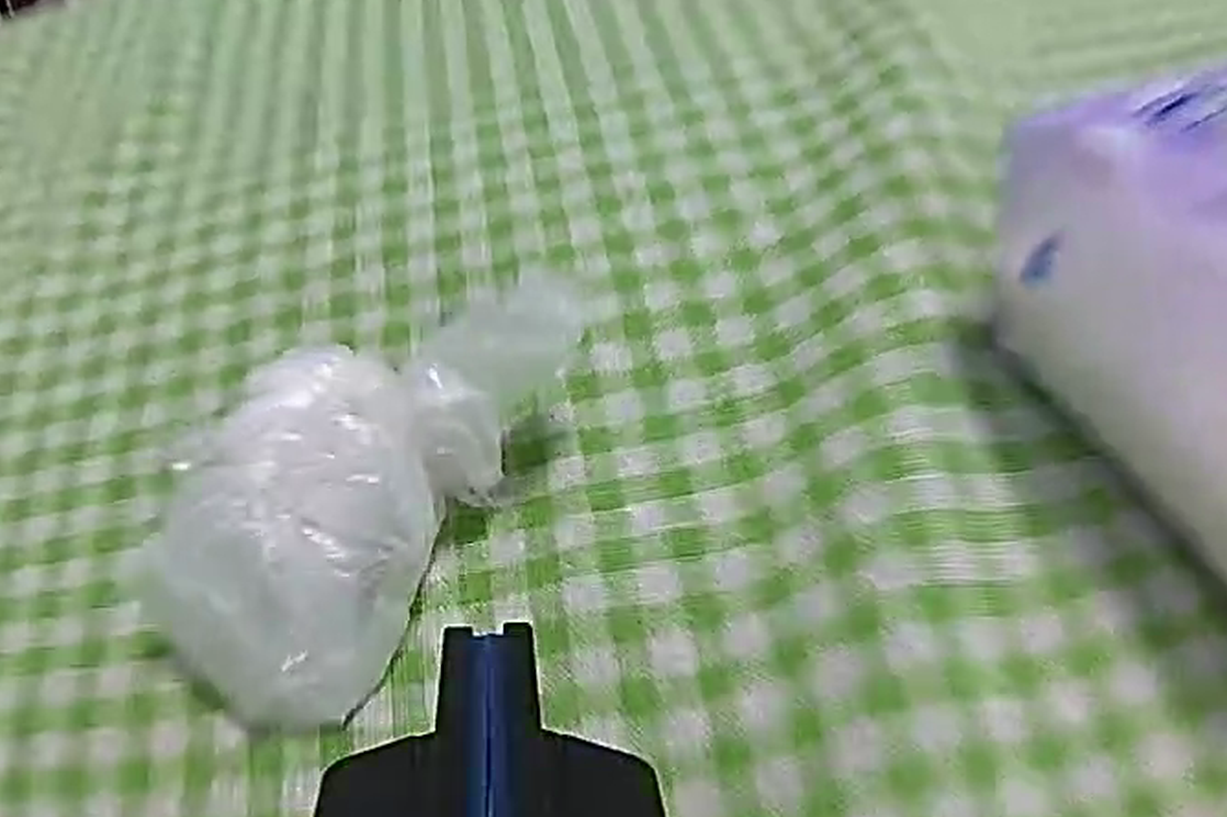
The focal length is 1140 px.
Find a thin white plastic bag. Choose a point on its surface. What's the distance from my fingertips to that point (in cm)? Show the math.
Where the fingertips would meet: pixel (495, 687), depth ≈ 12.9 cm
Thin white plastic bag: pixel (287, 557), depth ≈ 19.2 cm
Forward = object depth − fingertip depth = 19.2 − 12.9 = 6.3 cm
Right of the fingertips ≈ -3.5 cm
Down from the fingertips ≈ -0.5 cm
Total distance = √(forward² + right² + down²) = √(6.3² + (-3.5)² + (-0.5)²) = 7.2 cm
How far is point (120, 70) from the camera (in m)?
0.399
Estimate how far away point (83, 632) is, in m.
0.226
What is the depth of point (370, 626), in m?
0.200
